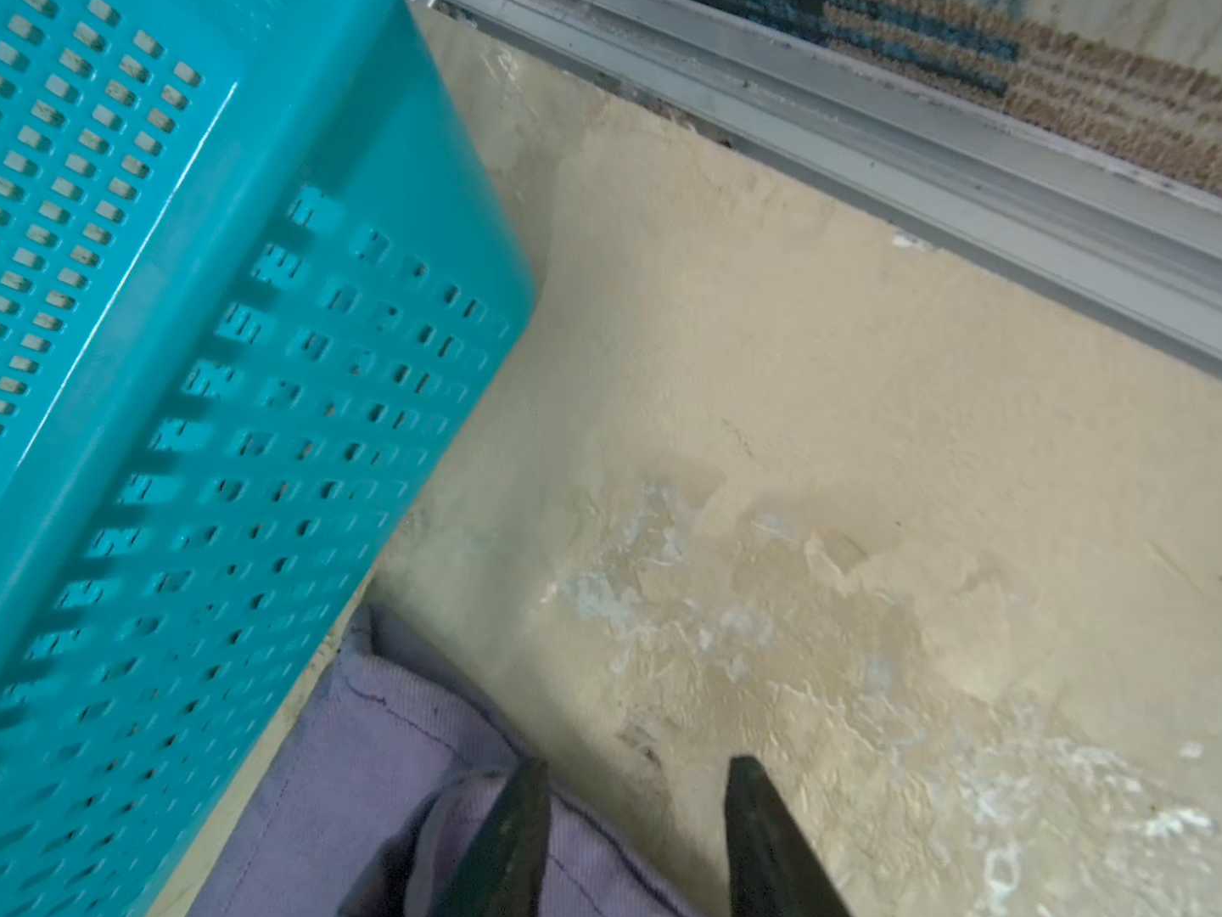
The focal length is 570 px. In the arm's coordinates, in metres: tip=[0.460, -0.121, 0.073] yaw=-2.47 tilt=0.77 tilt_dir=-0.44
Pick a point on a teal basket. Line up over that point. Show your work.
Teal basket: pixel (186, 321)
Going straight down, the gripper lands at: (717, 731)
Offset right in the image ≈ -0.041 m
Offset up in the image ≈ 0.064 m
Image right, in the arm's axes = (cos(yaw), sin(yaw)) = (cos(-2.47), sin(-2.47)) = (-0.783, -0.622)
Image up, in the arm's axes = (-sin(yaw), cos(yaw)) = (0.622, -0.783)
Move = offset right · image right + offset up · image up = -0.041 · (-0.783, -0.622) + 0.064 · (0.622, -0.783) = (0.072, -0.025) m
Target = tip + move = (0.460, -0.121) + (0.072, -0.025) = (0.532, -0.146) m
Length of the move = √(0.072² + (-0.025)²) = 0.076 m
Lined up before the move (within 0.02 m)? 0.076 ≥ 0.02, so no
